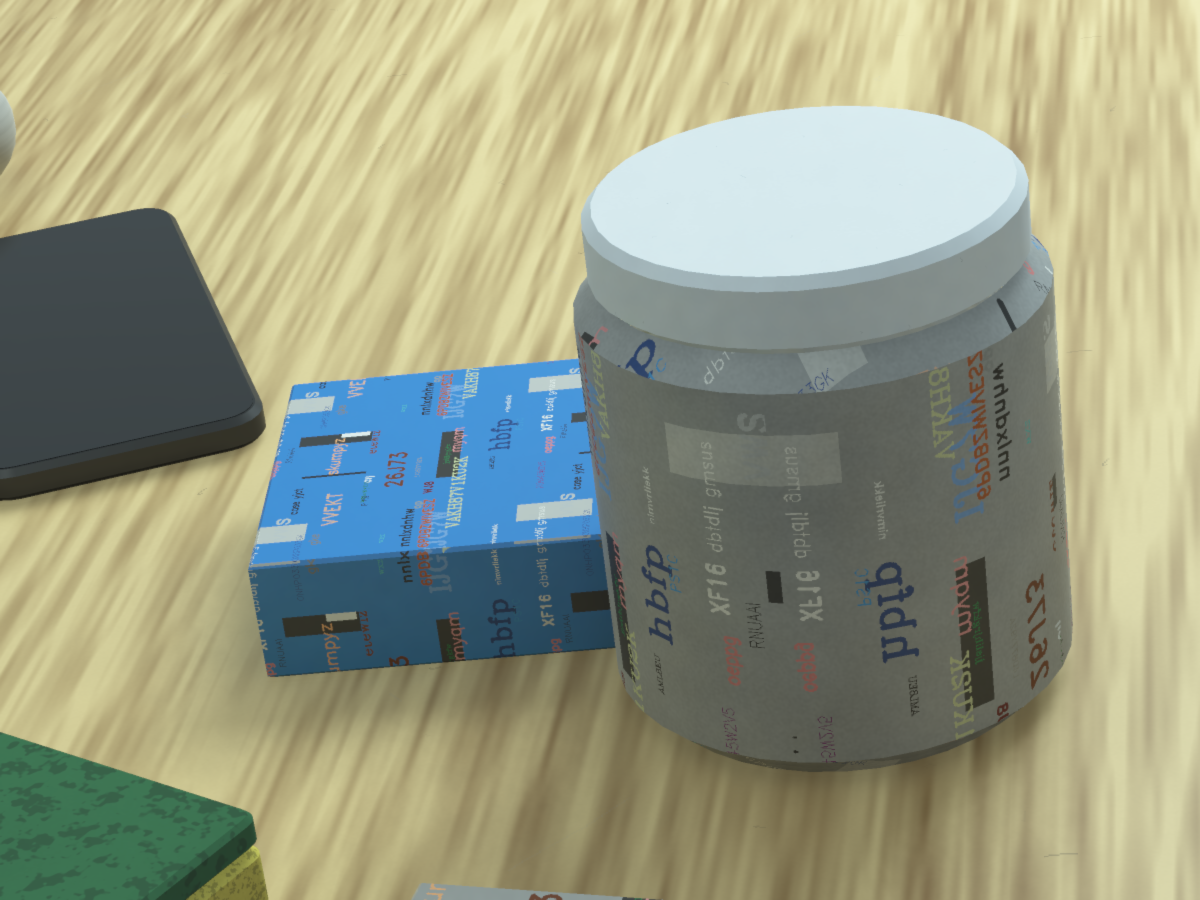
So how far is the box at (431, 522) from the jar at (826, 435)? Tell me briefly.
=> Just about 11.7 centimeters.
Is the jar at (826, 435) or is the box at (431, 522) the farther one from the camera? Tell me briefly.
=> Looks like the box.
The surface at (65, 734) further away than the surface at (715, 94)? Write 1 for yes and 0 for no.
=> 0
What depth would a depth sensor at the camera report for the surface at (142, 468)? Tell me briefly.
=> Roughly 76.1 centimeters.
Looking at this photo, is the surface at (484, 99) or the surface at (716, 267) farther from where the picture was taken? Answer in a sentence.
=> That's the surface at (484, 99).
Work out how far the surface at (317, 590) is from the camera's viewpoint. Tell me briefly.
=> Approximately 66.2 centimeters.
